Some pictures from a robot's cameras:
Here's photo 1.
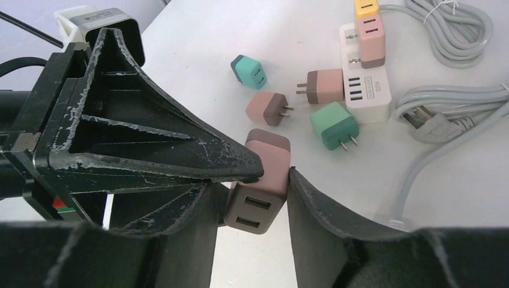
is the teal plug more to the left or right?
right

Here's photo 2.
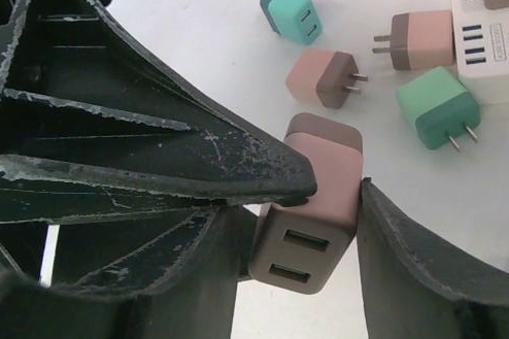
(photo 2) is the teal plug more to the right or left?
right

